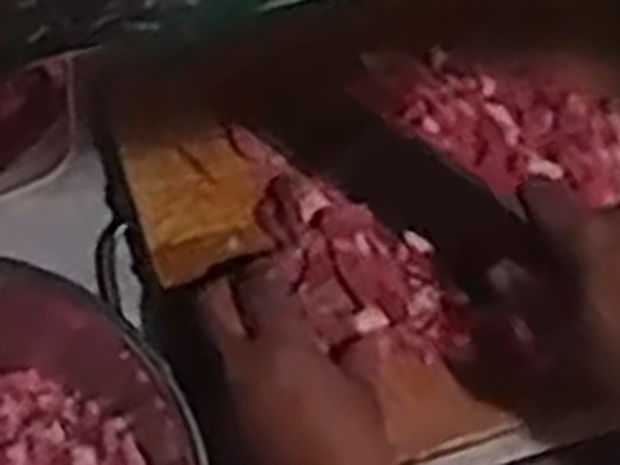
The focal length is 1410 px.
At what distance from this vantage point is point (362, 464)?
631 millimetres

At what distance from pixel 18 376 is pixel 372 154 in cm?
21.2

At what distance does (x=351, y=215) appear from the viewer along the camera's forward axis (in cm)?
74.1

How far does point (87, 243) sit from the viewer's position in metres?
0.782

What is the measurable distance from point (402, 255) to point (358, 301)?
0.033 meters

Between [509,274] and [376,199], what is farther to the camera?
[376,199]

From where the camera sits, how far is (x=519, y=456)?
29.25 inches

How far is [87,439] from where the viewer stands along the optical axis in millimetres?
700

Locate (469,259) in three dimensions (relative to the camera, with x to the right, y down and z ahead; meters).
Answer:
(0.079, 0.014, 0.705)

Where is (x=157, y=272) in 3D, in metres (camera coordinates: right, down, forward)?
(-0.079, 0.021, 0.735)

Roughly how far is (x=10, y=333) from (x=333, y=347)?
181 mm

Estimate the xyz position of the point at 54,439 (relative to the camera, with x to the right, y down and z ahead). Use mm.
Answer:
(-125, 101, 683)

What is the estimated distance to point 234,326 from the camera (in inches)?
26.36

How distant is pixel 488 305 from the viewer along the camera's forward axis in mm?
723

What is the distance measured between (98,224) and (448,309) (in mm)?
198

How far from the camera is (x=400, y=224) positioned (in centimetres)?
72.5

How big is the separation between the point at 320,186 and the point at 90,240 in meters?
0.134

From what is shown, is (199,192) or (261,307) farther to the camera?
(199,192)

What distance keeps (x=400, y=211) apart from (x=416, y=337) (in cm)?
6.6

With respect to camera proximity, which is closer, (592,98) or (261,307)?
(261,307)

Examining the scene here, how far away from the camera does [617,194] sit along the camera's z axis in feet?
2.494
